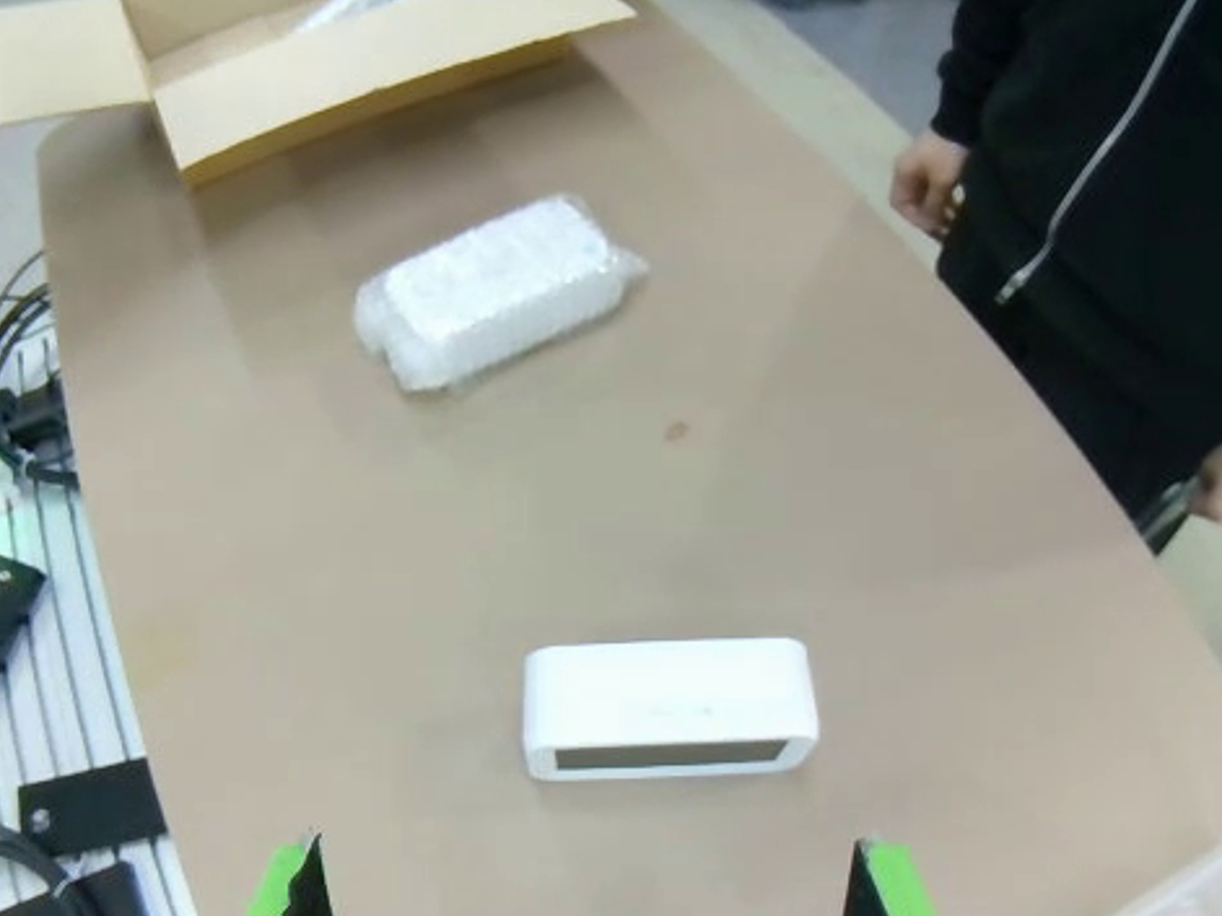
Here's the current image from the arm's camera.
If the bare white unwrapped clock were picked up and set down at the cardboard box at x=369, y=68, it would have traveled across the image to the left.
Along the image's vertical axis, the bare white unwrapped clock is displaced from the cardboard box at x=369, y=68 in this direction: down.
